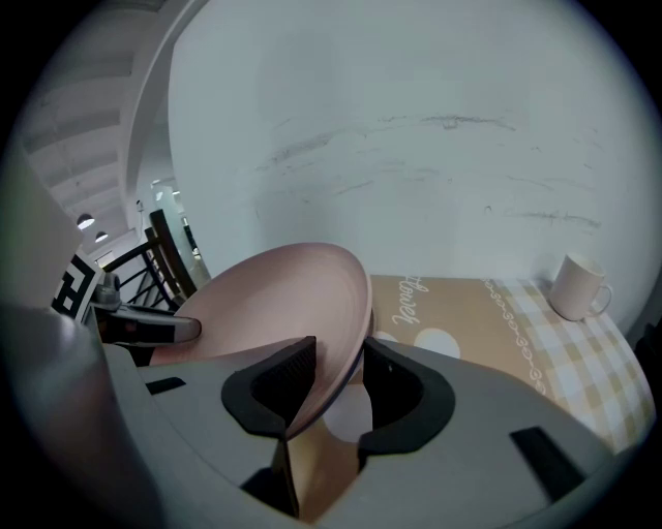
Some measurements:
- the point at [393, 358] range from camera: 7.1 centimetres
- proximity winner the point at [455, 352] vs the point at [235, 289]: the point at [455, 352]
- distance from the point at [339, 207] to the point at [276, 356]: 28.0 centimetres
